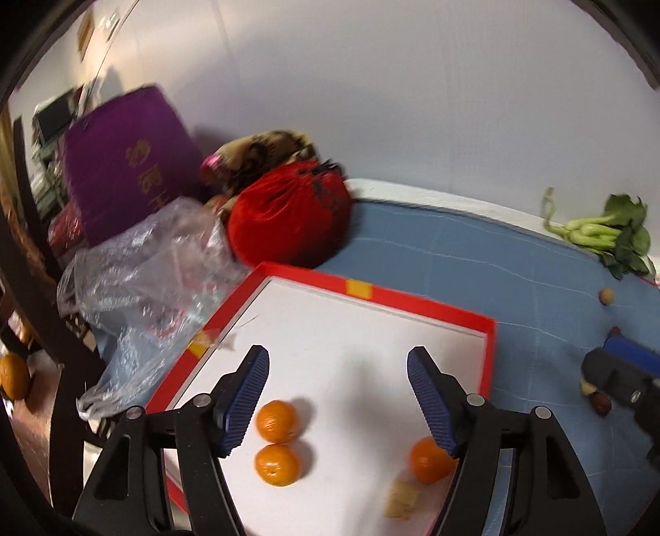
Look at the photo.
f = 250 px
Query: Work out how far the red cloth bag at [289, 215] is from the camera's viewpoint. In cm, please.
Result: Approx. 28.4cm.
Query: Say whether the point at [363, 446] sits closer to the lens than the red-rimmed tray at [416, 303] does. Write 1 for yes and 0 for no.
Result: 1
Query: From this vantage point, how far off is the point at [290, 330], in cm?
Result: Approx. 25.9cm.
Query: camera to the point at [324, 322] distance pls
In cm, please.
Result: Approx. 25.9cm.
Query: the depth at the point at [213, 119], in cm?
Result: Approx. 46.8cm.
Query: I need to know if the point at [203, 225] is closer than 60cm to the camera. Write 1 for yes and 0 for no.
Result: 1
